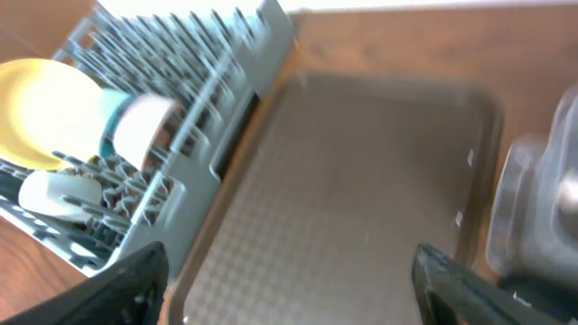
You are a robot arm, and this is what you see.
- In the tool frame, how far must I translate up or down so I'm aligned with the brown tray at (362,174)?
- Down by 3.6 inches
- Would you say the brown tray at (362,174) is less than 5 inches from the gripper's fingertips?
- No
